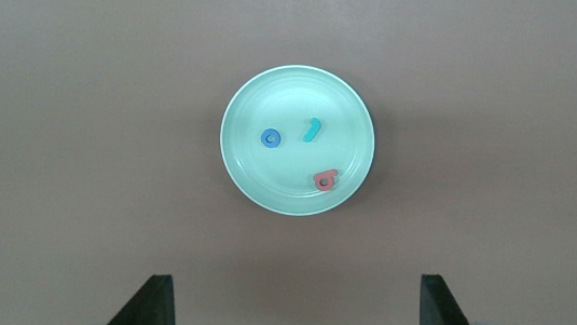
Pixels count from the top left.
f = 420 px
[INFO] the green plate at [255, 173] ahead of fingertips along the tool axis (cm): 39.6
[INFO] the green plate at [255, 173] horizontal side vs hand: left
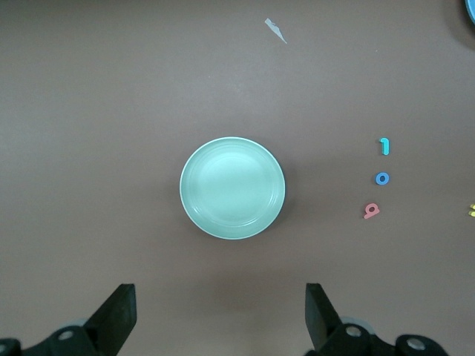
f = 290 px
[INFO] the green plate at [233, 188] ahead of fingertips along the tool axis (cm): 40.0
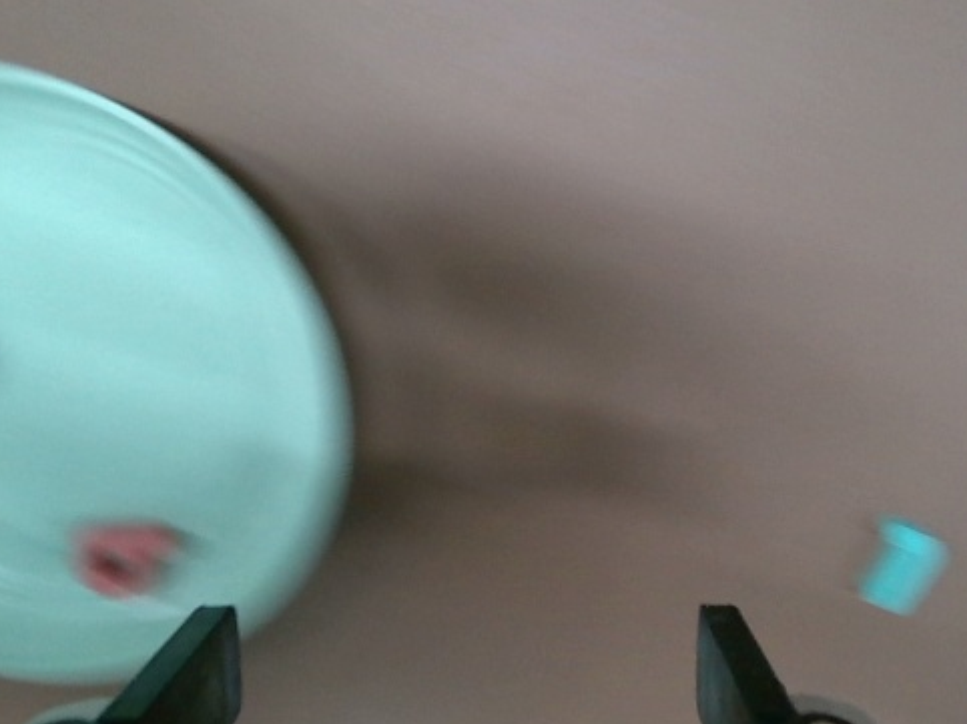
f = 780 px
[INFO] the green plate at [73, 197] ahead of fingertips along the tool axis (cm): 8.2
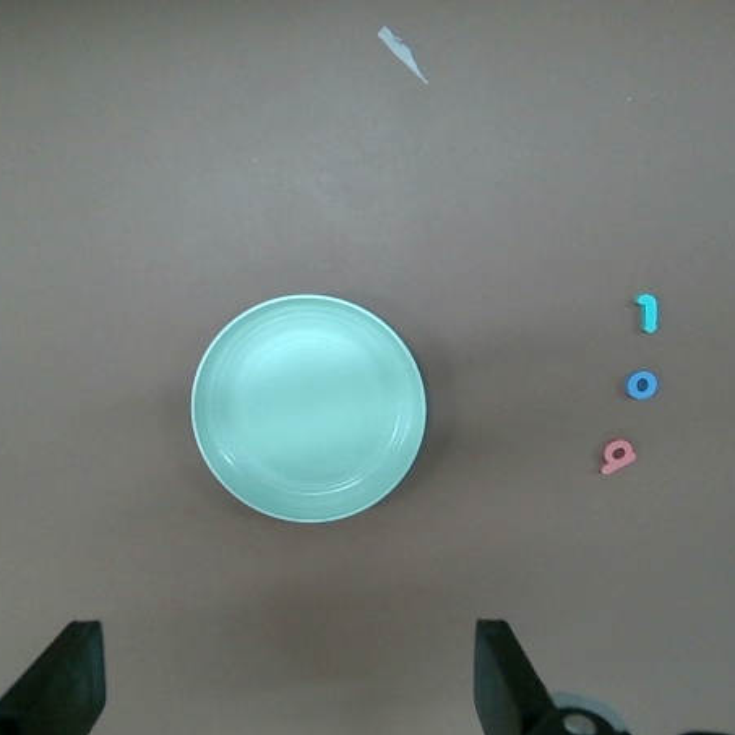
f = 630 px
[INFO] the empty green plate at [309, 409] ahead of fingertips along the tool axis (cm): 39.0
